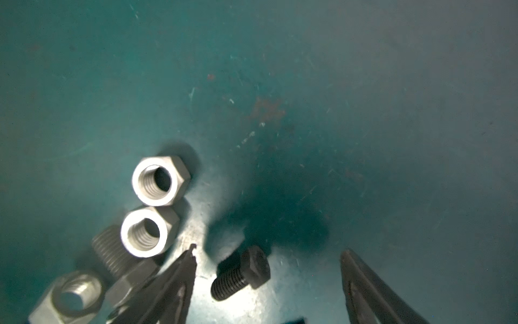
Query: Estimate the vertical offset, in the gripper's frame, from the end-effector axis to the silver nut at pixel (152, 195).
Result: 27 mm up.
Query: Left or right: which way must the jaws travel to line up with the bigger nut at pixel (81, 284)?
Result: Left.
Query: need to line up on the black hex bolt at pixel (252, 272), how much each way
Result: 6 mm left, then 3 mm down.
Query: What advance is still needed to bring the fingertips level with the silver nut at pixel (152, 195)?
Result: 17 mm.
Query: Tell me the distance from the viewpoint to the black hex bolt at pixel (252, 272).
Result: 92 mm.
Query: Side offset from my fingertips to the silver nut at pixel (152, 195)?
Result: 59 mm left.
